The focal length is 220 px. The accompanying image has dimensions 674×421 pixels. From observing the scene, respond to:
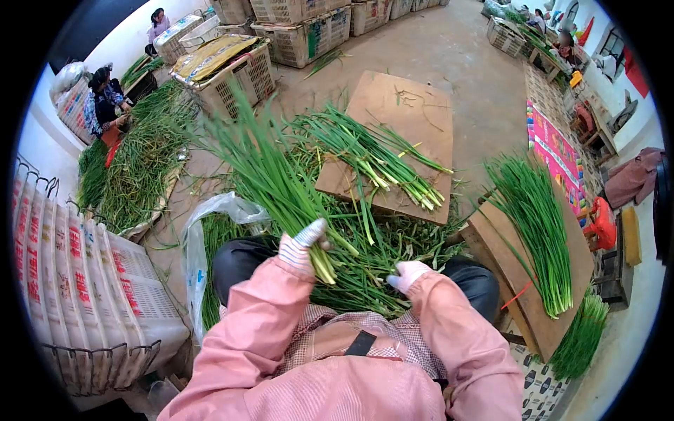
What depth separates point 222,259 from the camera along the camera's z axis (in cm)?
37.3

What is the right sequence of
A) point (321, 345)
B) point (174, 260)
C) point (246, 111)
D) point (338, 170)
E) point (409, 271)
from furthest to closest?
point (246, 111), point (174, 260), point (338, 170), point (409, 271), point (321, 345)

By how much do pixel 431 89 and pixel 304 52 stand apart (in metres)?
0.888

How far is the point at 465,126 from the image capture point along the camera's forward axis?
1052 mm

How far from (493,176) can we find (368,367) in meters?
0.540

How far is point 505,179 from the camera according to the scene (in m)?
0.479

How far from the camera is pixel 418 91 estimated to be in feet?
2.146

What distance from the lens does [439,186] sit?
0.529 metres

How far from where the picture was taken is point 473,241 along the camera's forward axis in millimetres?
506

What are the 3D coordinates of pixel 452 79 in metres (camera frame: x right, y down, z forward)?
(0.787, -0.948, 1.183)

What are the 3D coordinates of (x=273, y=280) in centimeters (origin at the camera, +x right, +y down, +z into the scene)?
(-10.5, 10.2, 30.1)

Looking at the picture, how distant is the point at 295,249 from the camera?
0.313 metres

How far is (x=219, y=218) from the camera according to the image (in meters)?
0.734

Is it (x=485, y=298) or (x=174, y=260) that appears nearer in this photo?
(x=485, y=298)

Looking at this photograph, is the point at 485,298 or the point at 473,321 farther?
the point at 485,298

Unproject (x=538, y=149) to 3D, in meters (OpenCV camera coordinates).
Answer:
(1.393, -0.443, 1.012)

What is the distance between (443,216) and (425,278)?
0.199 metres

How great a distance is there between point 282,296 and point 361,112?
547 millimetres

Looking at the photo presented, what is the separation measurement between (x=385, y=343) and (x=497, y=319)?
2.570 feet

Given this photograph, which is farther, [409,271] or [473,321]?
[409,271]

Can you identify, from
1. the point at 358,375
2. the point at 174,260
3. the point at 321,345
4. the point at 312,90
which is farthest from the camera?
the point at 312,90

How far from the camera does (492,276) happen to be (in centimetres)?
38.2

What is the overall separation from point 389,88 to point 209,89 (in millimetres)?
821
